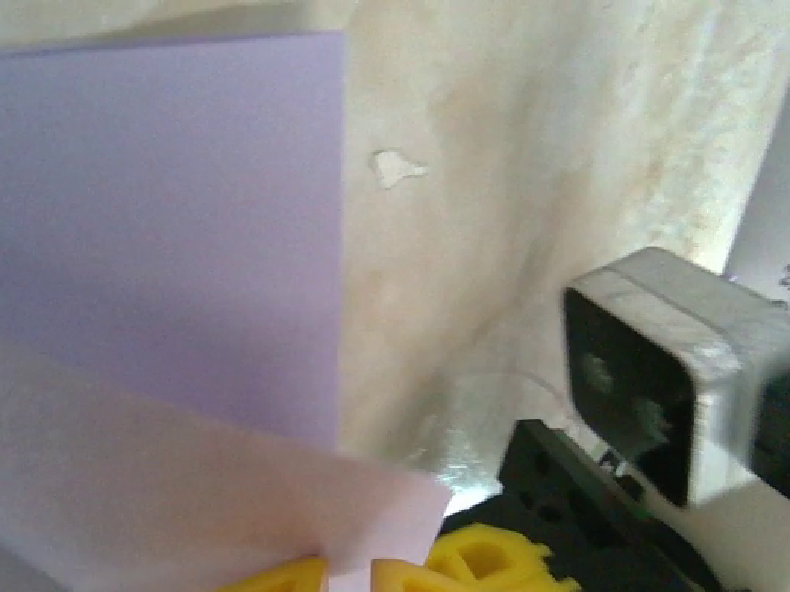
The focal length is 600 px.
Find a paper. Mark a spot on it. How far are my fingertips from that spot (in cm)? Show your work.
Where the fingertips would meet: at (350, 587), depth ≈ 9.4 cm
Paper: at (128, 208), depth ≈ 7.2 cm
Forward = object depth − fingertip depth = 7.2 − 9.4 = -2.2 cm
Right of the fingertips ≈ -2.7 cm
Down from the fingertips ≈ -5.4 cm
Total distance = √(forward² + right² + down²) = √((-2.2)² + (-2.7)² + (-5.4)²) = 6.4 cm
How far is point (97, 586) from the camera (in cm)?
8.9
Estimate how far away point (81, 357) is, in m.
0.07
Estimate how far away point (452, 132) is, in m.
0.12
